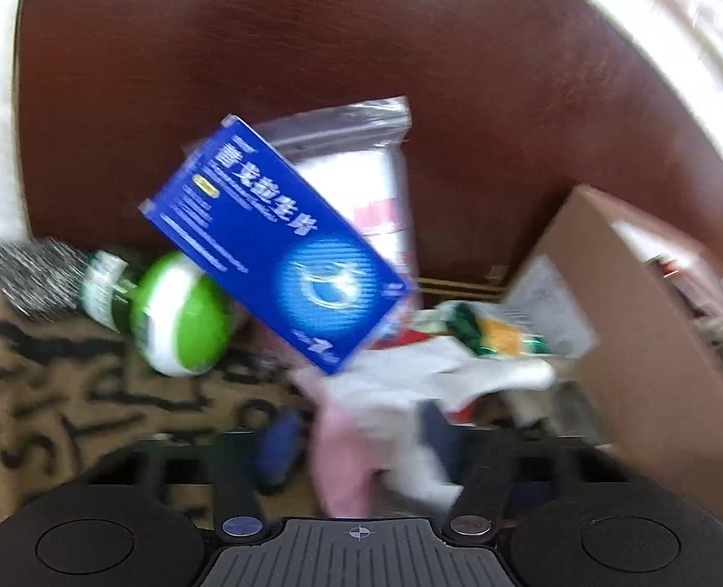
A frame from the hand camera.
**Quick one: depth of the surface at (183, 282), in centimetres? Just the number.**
15.0

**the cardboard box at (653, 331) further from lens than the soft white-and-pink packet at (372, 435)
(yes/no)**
Yes

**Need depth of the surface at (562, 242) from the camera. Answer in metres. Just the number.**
0.243

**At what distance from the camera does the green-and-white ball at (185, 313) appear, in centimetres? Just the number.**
15.0

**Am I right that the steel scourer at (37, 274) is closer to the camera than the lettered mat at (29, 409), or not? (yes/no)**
No

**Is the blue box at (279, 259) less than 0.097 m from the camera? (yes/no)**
No

